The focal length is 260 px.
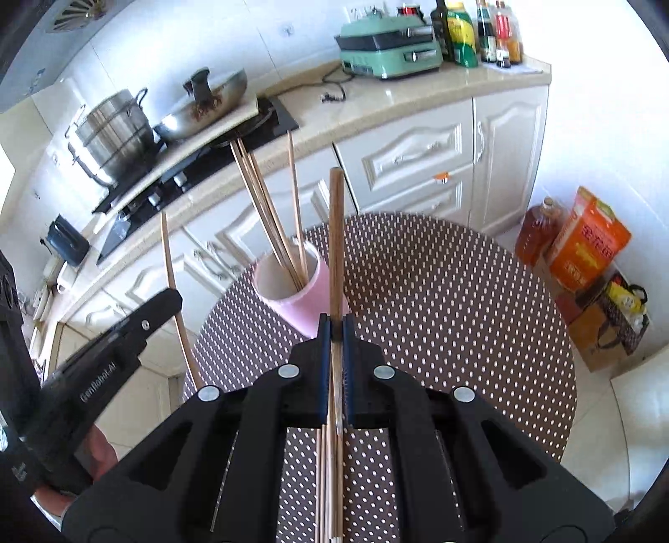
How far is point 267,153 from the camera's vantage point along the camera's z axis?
1.651ft

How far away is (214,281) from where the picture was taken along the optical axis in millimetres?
699

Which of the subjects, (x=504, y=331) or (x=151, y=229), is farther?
(x=151, y=229)

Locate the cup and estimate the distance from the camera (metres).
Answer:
(301, 309), 0.261 metres

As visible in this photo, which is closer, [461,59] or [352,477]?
[352,477]

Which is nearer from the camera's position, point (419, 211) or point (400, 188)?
point (400, 188)

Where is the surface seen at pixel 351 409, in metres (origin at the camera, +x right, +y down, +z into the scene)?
(0.005, 0.044, 0.066)

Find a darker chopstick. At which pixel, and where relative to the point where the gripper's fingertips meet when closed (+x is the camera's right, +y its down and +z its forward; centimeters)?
[335,234], offset (-0.1, -4.8, -0.1)

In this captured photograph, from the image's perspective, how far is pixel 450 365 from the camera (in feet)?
0.835

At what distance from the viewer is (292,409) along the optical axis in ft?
0.218

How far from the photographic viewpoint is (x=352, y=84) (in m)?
0.646

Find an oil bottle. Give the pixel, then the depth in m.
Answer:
[540, 230], 0.782 m

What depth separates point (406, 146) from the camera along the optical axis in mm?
573

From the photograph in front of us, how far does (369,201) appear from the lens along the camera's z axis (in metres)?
0.671

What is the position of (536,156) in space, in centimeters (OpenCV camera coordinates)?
(78.1, -39.4, 72.2)

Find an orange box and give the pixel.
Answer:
(586, 242)

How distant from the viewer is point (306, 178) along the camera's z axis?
562 millimetres

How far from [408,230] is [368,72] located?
52.1 cm

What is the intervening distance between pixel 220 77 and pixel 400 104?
1.687 feet

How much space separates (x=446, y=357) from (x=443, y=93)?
559 millimetres

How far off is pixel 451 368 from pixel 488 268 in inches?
5.66
